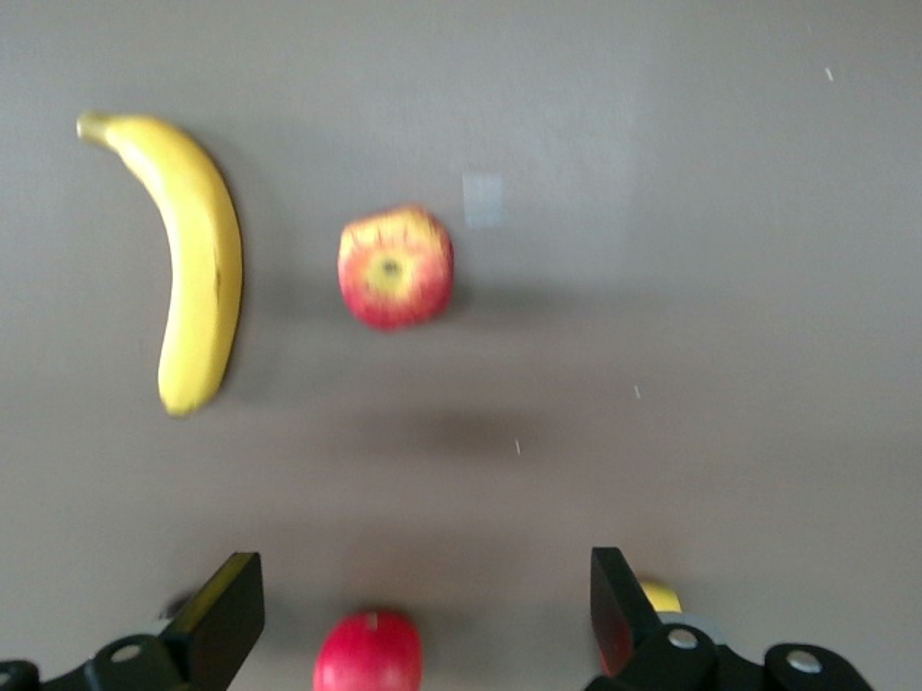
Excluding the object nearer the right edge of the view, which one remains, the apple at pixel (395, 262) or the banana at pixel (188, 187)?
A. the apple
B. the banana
B

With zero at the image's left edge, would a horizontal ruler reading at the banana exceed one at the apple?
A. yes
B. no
B

